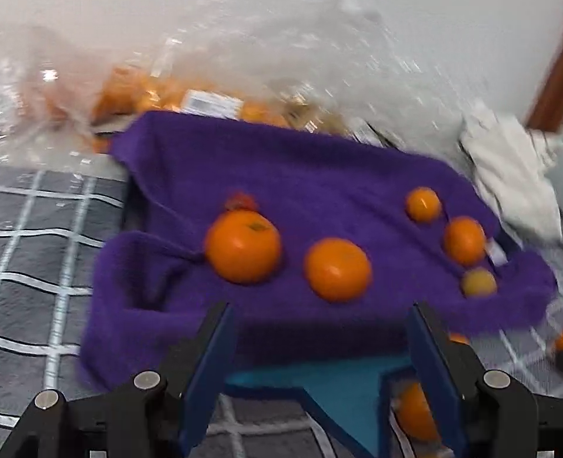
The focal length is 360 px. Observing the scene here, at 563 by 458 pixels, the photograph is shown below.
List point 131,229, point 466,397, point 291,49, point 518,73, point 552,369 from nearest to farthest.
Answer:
point 466,397, point 131,229, point 552,369, point 291,49, point 518,73

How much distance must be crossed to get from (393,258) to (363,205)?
6.4 centimetres

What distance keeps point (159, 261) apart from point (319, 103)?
289 mm

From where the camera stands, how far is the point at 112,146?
26.3 centimetres

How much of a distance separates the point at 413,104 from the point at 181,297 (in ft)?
1.318

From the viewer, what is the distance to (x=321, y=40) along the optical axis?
40.3 cm

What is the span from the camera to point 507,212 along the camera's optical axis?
369mm

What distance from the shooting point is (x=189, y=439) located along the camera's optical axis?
6.6 centimetres

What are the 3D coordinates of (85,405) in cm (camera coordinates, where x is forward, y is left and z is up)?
(6.9, 4.8, -4.2)

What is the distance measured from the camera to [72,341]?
0.493ft

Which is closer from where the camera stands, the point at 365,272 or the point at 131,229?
the point at 131,229

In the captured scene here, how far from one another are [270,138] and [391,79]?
21.2 centimetres

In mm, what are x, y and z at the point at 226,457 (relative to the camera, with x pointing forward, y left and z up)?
(132, 26, -98)

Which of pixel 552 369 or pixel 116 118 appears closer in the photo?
pixel 552 369

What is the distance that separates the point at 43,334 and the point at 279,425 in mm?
124

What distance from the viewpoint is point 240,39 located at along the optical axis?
369 mm

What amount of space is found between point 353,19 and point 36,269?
0.445 m

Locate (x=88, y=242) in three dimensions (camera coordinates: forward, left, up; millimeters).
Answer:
(202, 120, -9)

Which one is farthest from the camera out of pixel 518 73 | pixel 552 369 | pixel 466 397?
pixel 518 73

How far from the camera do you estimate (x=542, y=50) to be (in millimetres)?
505

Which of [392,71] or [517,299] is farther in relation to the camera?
[392,71]

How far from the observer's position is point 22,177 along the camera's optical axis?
215 millimetres

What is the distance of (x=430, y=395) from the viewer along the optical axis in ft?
0.266
